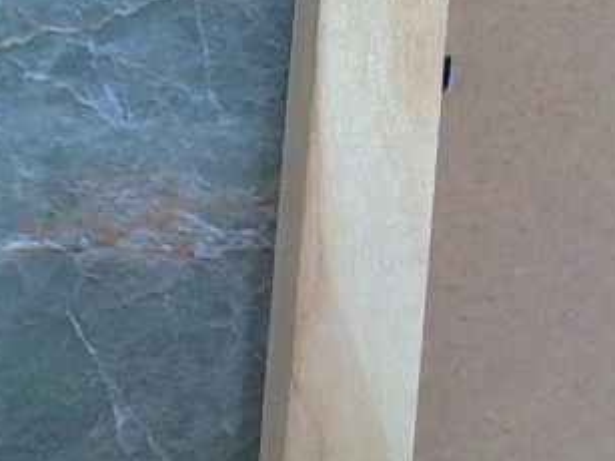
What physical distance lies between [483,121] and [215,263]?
0.041 metres

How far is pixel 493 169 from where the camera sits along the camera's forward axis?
0.108 m

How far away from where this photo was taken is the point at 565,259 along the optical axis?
0.111 metres

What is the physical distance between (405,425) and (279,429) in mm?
16

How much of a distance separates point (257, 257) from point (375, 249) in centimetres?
1.5

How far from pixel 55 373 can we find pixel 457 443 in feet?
0.174

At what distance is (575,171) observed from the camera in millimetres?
112

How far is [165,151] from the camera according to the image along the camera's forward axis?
3.84 inches

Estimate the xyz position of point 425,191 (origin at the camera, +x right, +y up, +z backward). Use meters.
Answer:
(0.015, 0.005, -0.099)

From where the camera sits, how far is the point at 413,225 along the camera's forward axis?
9.9 centimetres

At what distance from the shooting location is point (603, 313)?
0.368 ft

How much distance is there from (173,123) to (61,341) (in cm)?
2.9

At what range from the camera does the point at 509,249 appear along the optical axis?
0.108 meters

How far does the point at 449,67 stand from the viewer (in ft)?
0.349

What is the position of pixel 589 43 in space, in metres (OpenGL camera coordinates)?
(0.040, 0.026, -0.114)

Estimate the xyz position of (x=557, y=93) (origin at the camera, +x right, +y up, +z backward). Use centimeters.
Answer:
(3.5, 1.9, -11.2)

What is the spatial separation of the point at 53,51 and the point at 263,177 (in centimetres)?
2.9

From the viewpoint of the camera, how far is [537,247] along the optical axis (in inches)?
4.32
